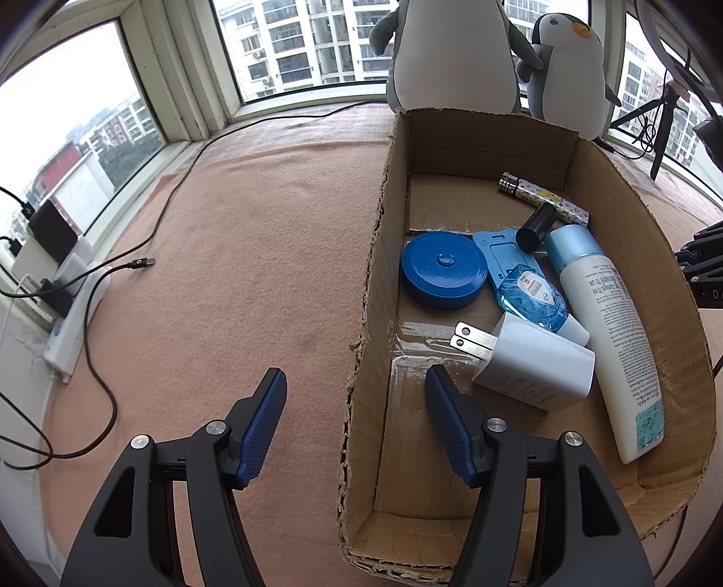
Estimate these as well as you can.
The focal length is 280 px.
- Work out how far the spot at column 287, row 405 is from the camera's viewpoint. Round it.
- 12 centimeters
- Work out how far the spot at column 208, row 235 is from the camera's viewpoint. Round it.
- 20 centimeters
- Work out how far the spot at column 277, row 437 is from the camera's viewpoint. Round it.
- 12 centimeters
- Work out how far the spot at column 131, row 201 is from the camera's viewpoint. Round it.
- 28 centimeters
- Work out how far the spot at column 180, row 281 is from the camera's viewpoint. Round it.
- 18 centimeters
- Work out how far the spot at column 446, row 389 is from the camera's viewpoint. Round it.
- 9 centimeters
